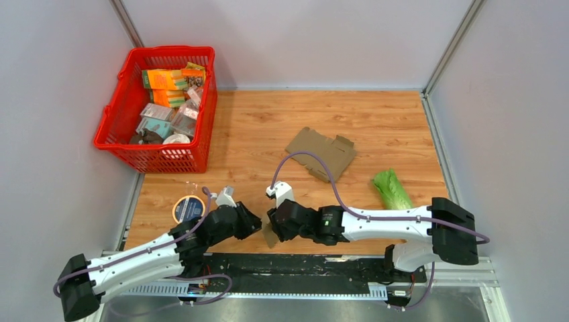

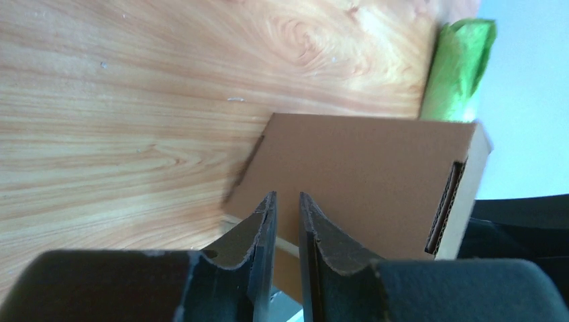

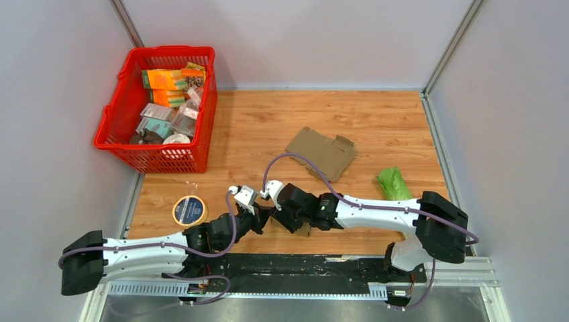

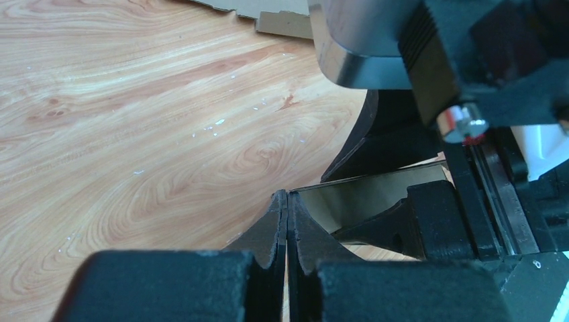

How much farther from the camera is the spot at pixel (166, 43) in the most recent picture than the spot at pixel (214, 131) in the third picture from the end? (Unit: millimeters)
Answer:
98 millimetres
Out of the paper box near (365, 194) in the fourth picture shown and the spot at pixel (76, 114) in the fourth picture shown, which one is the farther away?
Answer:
the spot at pixel (76, 114) in the fourth picture shown
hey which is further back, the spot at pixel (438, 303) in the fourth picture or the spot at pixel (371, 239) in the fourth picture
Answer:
the spot at pixel (371, 239) in the fourth picture
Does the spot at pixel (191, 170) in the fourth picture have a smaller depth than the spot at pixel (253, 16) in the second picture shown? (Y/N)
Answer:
N
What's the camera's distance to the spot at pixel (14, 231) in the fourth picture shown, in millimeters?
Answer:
182 millimetres
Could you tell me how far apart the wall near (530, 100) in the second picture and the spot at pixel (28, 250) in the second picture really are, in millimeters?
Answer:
807 millimetres
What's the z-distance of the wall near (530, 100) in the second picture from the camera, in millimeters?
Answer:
607 millimetres
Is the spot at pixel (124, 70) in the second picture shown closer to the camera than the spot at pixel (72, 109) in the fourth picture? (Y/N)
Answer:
Y
